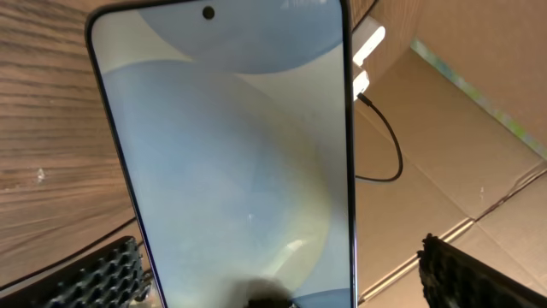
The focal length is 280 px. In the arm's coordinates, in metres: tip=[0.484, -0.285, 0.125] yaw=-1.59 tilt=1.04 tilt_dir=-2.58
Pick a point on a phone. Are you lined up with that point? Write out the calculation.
Phone: at (223, 72)
Going straight down, the gripper lands at: (270, 252)
Offset right in the picture ≈ 0.022 m (as if seen from straight overhead; perspective puts the point's pixel left of the landing spot)
Offset up in the picture ≈ 0.038 m
Picture right, in the arm's axes = (cos(yaw), sin(yaw)) = (cos(-1.59), sin(-1.59)) = (-0.019, -1.000)
Picture up, in the arm's axes = (-sin(yaw), cos(yaw)) = (1.000, -0.019)
Move = offset right × picture right + offset up × picture up = 0.022 × (-0.019, -1.000) + 0.038 × (1.000, -0.019) = (0.038, -0.023) m
Goal = tip + move = (0.484, -0.285) + (0.038, -0.023) = (0.522, -0.308) m
Distance to move = √(0.038² + (-0.023)²) = 0.044 m
Lined up (within 0.02 m)? 0.044 ≥ 0.02, so no
